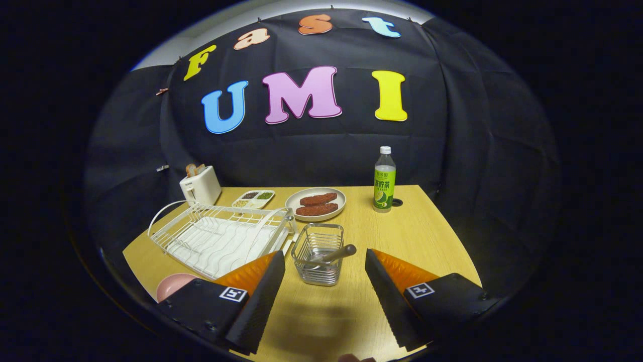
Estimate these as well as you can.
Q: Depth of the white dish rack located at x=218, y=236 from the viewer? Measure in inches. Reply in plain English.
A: The estimated depth of the white dish rack located at x=218, y=236 from the camera is 14.8 in.
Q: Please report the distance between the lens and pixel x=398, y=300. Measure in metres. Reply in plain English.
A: In this image, the depth of pixel x=398, y=300 is roughly 0.063 m.
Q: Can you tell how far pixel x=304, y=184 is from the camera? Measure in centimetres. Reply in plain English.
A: The camera sees pixel x=304, y=184 at a depth of 78.3 cm.
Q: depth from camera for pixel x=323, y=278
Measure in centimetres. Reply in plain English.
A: Pixel x=323, y=278 lies at roughly 24.4 cm from the camera.
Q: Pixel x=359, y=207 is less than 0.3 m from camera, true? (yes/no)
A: No
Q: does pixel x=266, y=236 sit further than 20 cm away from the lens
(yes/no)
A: Yes
